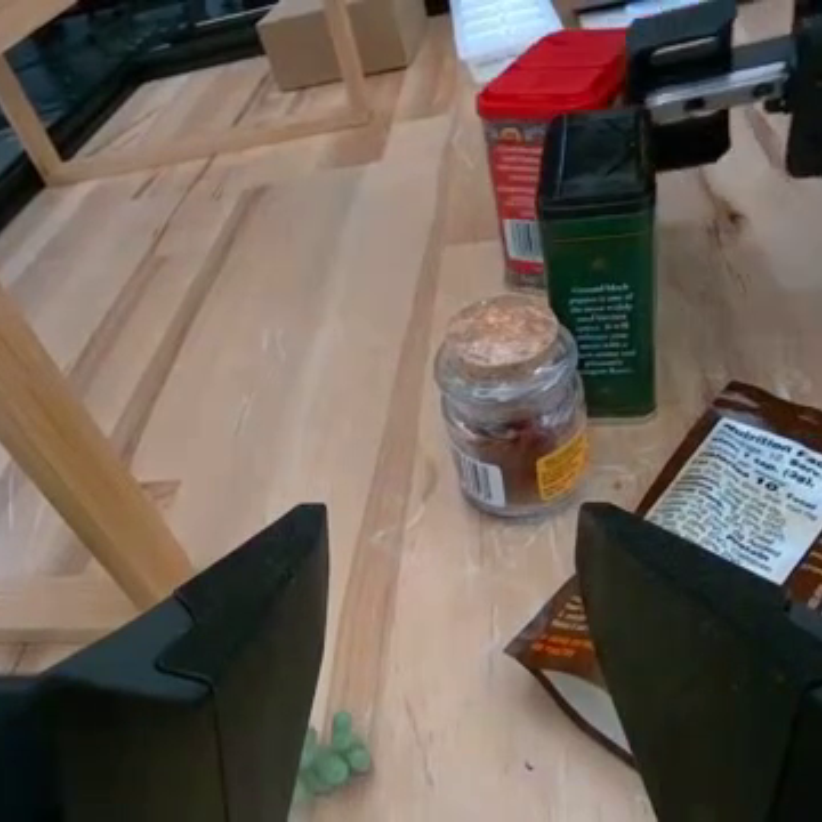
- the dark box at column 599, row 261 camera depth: 0.204 meters.
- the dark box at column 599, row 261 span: 0.095 meters.
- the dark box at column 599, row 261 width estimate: 0.030 meters.
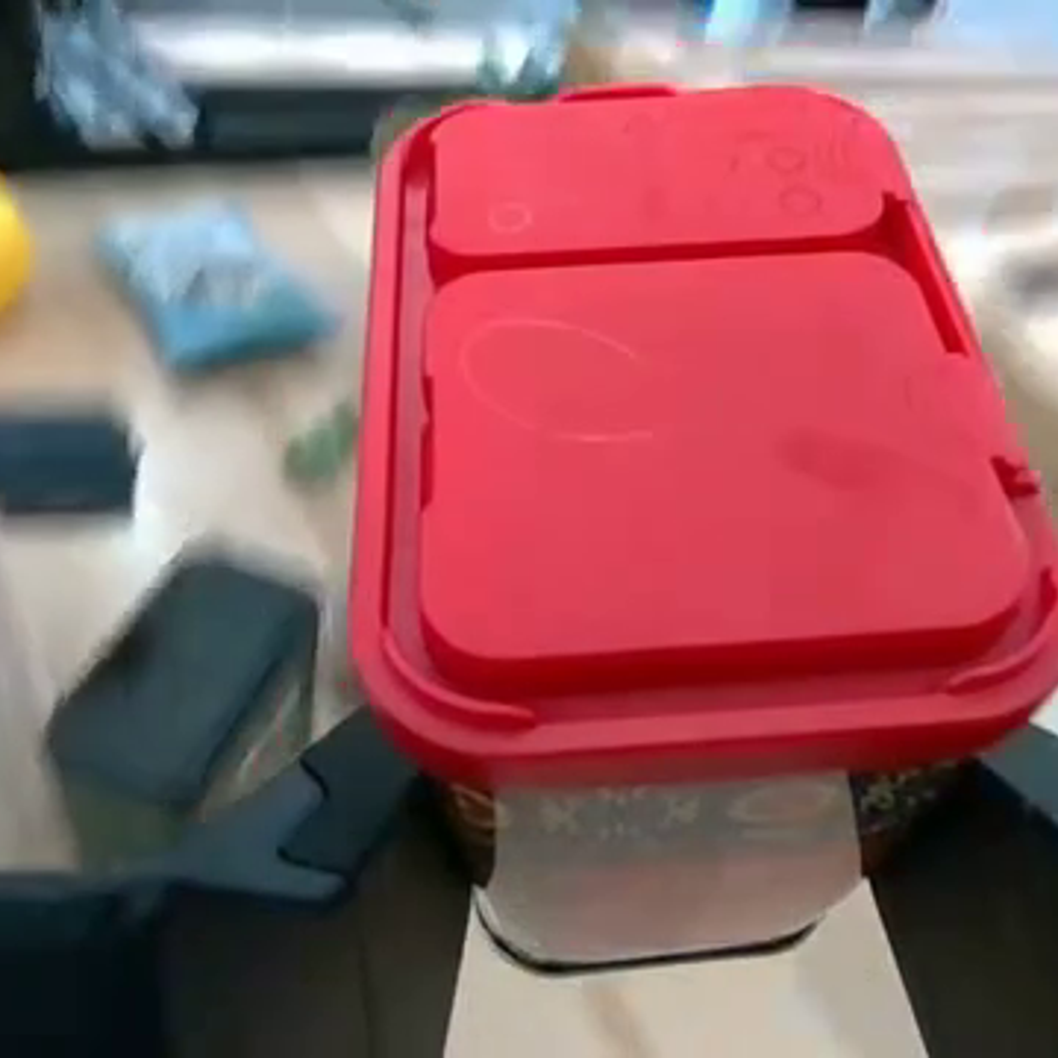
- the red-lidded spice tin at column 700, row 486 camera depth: 0.061 meters.
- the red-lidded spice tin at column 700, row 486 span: 0.080 meters.
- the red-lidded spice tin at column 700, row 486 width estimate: 0.048 meters.
